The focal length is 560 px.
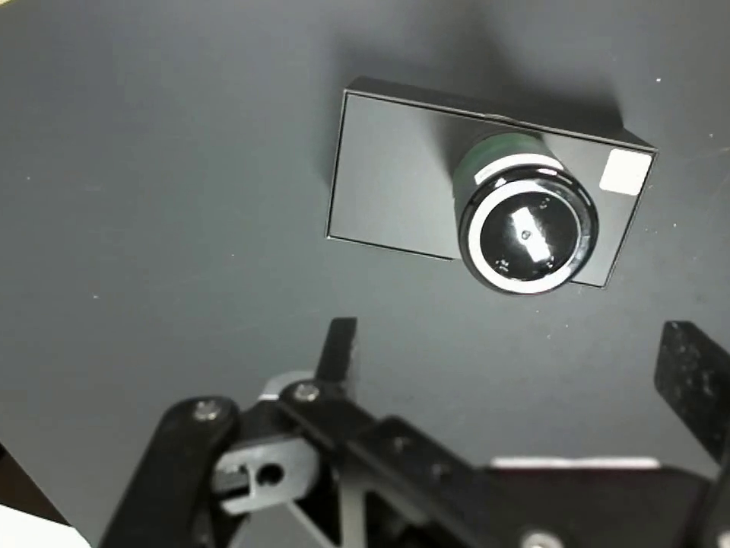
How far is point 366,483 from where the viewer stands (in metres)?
0.090

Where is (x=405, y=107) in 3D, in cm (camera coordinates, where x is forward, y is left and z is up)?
(34.5, -2.5, 10.3)

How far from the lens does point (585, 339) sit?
48.1cm

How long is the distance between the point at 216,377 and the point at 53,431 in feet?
0.647

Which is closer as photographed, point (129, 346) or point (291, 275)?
point (291, 275)

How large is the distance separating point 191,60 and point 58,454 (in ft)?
1.454

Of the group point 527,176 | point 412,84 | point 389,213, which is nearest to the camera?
point 527,176

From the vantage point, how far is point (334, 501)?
4.05 inches

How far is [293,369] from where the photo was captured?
531 mm

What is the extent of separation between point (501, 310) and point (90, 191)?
0.358 meters

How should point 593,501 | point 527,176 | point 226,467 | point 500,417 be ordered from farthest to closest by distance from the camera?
point 500,417
point 527,176
point 226,467
point 593,501

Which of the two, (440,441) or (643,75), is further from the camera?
(440,441)

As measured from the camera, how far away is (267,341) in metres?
0.521

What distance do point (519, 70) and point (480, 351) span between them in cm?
24.0

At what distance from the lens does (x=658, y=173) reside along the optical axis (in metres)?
0.413

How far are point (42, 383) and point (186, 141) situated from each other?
303 mm

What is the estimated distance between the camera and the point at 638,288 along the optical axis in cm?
45.4

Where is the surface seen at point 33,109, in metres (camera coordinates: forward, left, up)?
(0.453, 0.255, 0.127)

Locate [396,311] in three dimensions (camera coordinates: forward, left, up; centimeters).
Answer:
(49.2, -2.8, -3.3)

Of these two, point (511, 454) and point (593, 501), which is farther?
point (511, 454)

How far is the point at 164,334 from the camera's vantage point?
20.93 inches

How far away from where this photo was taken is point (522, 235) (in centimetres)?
25.1

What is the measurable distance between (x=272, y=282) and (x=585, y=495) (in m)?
0.424
